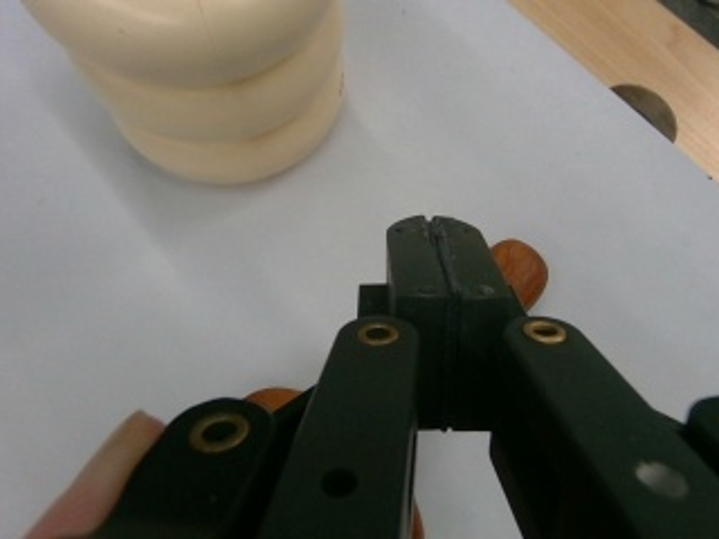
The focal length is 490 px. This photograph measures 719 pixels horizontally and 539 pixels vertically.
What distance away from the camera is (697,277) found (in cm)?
22.2

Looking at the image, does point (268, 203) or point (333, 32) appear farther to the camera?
point (268, 203)

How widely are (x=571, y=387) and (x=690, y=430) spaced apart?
0.59 inches

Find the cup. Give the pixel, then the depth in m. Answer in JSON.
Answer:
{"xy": [212, 90], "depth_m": 0.171}

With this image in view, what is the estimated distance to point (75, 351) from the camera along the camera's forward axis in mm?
206

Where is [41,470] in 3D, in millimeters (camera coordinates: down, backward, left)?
(76, -192, 119)

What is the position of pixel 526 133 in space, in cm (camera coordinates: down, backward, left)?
(-7.0, -24.5, -8.6)

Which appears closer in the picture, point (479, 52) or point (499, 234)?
point (499, 234)

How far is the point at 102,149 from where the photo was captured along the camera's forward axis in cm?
23.4

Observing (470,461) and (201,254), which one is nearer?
(470,461)

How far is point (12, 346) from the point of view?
205 mm

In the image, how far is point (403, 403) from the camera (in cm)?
6.1

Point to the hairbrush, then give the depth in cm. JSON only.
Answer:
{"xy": [520, 270], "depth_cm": 20.8}

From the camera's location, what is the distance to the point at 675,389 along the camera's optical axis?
20.6 cm

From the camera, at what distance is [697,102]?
0.275m

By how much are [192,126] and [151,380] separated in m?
0.102

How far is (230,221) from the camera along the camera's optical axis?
0.739 feet

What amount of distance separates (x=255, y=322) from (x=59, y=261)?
3.45 inches

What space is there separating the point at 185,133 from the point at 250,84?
0.035 m
